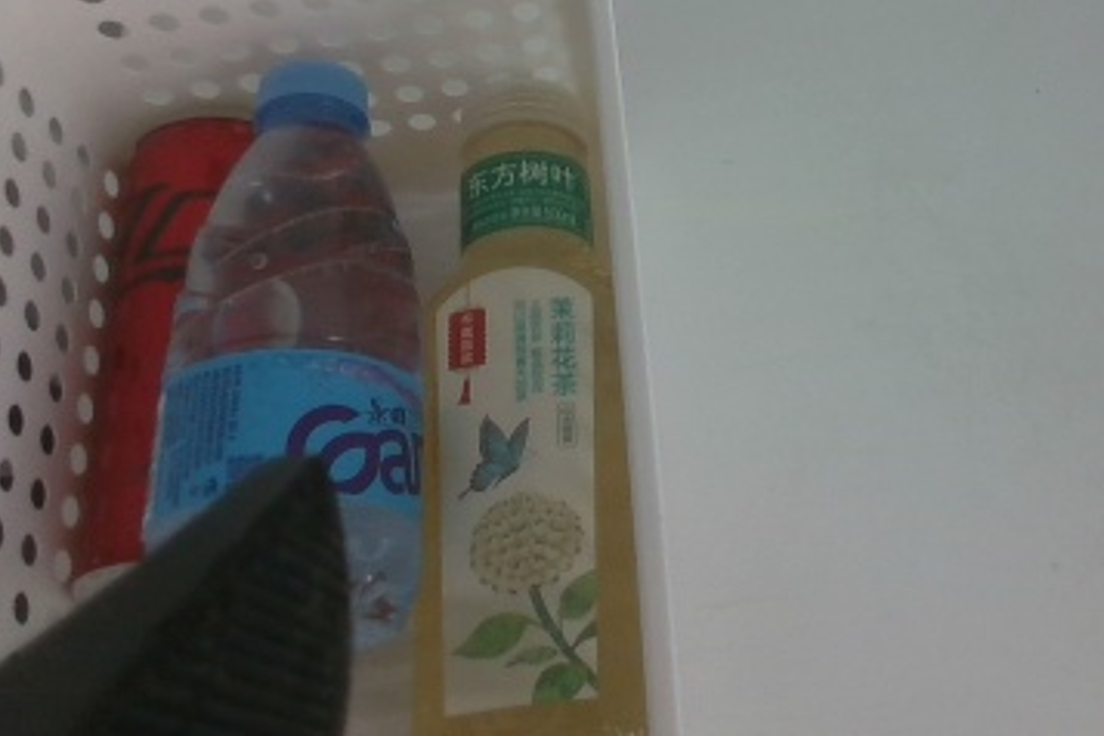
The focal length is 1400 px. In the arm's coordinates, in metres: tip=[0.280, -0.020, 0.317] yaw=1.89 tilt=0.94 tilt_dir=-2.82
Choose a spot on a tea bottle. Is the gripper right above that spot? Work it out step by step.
Tea bottle: pixel (527, 459)
Where the gripper would land: below the image
Gap right in the image ≈ -0.061 m
Gap up in the image ≈ 0.093 m
Image right, in the arm's axes = (cos(yaw), sin(yaw)) = (cos(1.89), sin(1.89)) = (-0.314, 0.949)
Image up, in the arm's axes = (-sin(yaw), cos(yaw)) = (-0.949, -0.314)
Move = gap right × image right + gap up × image up = -0.061 × (-0.314, 0.949) + 0.093 × (-0.949, -0.314) = (-0.069, -0.087) m
Target = tip + move = (0.280, -0.020) + (-0.069, -0.087) = (0.211, -0.107) m
Length of the move = √((-0.069)² + (-0.087)²) = 0.111 m
Lined up (within 0.02 m)? 0.111 ≥ 0.02, so no
